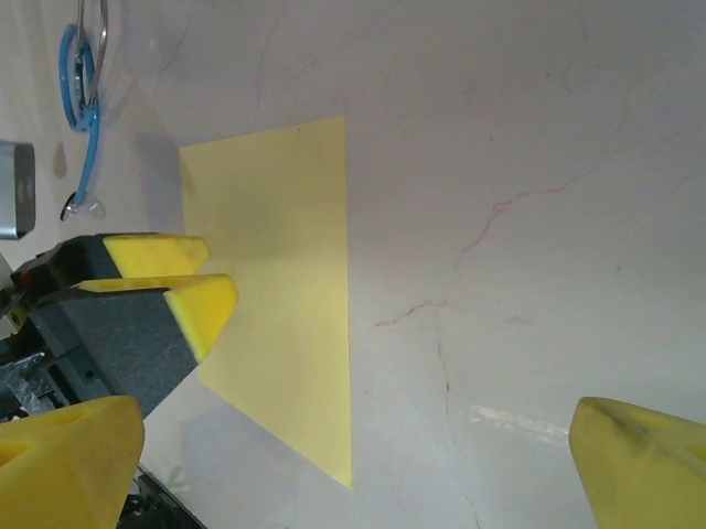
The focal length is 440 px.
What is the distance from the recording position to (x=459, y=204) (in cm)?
16.2

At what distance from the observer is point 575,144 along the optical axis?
130 millimetres

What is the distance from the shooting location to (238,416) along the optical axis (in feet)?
1.07

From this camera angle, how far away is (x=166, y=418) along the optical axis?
46.5 cm

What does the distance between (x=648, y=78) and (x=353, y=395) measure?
0.18 meters

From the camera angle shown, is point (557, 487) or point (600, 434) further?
point (557, 487)

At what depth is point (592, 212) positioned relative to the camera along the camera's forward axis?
129 mm

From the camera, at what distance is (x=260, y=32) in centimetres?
23.9

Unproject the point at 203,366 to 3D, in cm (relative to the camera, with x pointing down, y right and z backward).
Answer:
(8.6, -12.4, -36.5)

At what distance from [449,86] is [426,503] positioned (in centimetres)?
17.8

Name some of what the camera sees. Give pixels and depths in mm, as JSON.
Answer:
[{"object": "paper", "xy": [281, 277], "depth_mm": 257}]

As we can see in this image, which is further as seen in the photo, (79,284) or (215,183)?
(215,183)

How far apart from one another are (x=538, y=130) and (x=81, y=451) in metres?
0.14

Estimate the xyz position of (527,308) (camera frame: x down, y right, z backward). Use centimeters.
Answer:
(1.5, 6.1, -14.8)

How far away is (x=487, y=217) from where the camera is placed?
155 mm

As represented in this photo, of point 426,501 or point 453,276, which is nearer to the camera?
point 453,276

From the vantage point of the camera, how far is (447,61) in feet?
0.52

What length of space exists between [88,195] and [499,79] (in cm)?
58.8
